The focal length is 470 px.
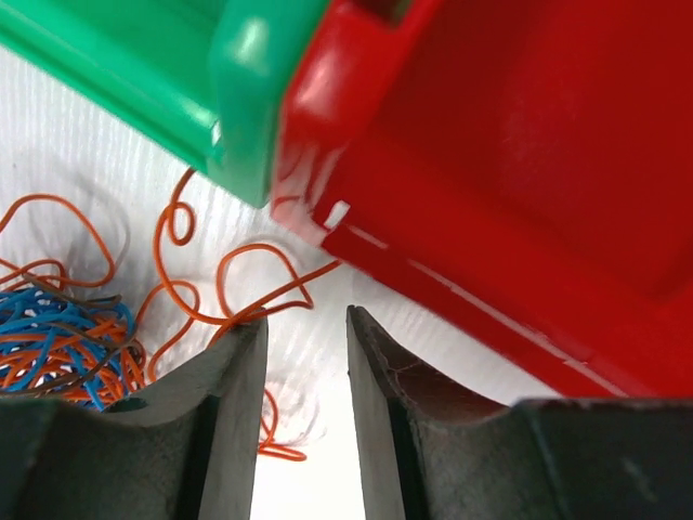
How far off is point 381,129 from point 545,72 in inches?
1.77

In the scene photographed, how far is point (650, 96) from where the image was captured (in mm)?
121

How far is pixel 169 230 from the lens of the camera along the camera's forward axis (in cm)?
16.2

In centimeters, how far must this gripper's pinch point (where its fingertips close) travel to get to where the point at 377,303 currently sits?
2.7

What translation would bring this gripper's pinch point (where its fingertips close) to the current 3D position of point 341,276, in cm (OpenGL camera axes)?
(1.2, 1.2, -1.0)

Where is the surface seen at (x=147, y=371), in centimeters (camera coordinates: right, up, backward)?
(-8.2, -4.6, -18.7)

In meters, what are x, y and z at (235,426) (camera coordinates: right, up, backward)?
(-0.021, -0.032, -0.089)

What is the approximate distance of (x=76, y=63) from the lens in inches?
3.80

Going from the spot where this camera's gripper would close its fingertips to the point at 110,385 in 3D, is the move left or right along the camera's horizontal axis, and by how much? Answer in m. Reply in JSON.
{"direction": "left", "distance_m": 0.066}

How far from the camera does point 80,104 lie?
0.15 metres

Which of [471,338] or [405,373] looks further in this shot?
[471,338]

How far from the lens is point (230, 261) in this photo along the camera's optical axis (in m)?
0.16

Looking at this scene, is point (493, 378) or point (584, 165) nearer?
point (584, 165)

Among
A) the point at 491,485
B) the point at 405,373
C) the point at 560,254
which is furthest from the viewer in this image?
the point at 560,254

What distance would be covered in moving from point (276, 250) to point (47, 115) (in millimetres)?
91

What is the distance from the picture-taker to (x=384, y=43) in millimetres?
72

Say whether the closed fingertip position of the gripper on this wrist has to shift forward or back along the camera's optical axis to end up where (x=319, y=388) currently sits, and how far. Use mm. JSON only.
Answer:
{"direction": "forward", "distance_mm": 34}

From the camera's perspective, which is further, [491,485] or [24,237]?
[24,237]

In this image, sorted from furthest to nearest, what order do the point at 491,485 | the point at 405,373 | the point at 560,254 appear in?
1. the point at 560,254
2. the point at 405,373
3. the point at 491,485

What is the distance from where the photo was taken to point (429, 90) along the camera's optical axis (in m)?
0.13

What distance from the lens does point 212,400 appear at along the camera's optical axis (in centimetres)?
7.5

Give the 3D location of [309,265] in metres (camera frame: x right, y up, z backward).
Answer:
(-0.013, -0.002, -0.159)

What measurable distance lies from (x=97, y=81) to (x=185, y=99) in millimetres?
22

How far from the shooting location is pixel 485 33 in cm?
12.4

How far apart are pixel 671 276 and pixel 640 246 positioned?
0.01 meters

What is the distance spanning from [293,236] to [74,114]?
8.4cm
